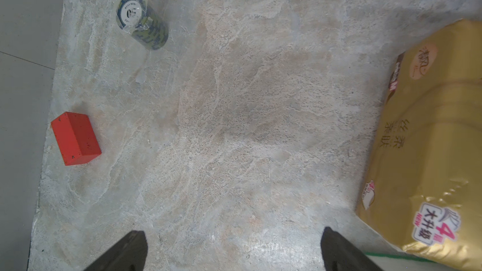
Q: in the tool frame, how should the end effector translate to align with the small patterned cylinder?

9.9 centimetres left and 9.2 centimetres up

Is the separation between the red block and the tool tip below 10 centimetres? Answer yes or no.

no

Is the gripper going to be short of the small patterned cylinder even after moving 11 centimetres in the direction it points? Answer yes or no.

yes

